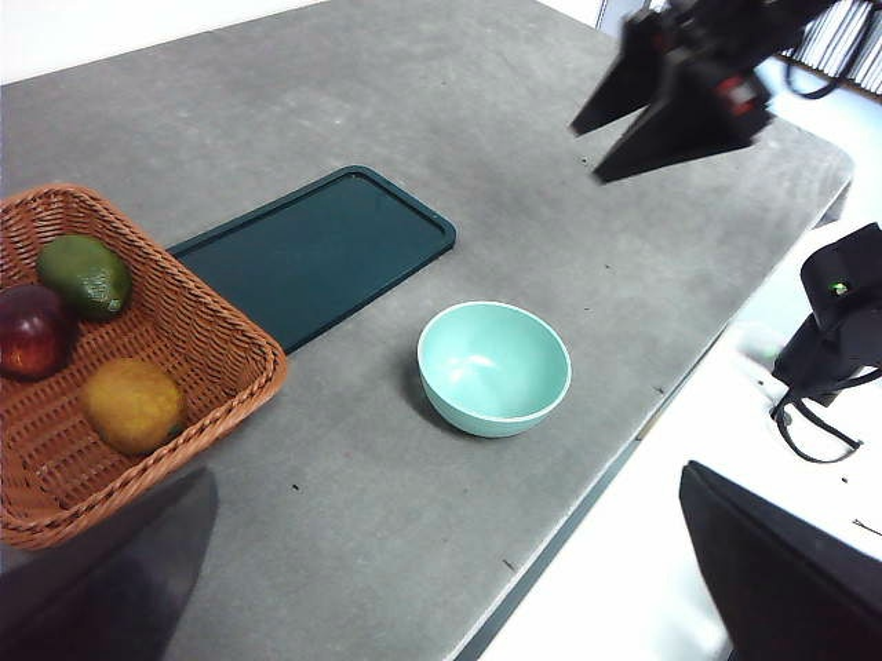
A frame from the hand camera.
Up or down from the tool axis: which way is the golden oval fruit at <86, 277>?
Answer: down
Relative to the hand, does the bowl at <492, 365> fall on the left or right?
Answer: right
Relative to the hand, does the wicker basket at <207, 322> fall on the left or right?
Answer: left
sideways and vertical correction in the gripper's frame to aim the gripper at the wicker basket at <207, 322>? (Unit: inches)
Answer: 7.2 inches left, 3.5 inches down
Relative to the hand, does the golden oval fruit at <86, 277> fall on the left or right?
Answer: left
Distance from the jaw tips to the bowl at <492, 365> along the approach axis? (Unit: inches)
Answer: 15.1 inches
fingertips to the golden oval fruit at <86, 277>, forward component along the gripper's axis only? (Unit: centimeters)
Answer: 35.0 centimeters
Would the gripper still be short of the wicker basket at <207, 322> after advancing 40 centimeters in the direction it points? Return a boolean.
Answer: false
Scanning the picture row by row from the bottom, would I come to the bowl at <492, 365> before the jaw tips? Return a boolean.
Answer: false
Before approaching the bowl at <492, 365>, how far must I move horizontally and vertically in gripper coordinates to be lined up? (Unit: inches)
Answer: 1.3 inches right, 5.7 inches down
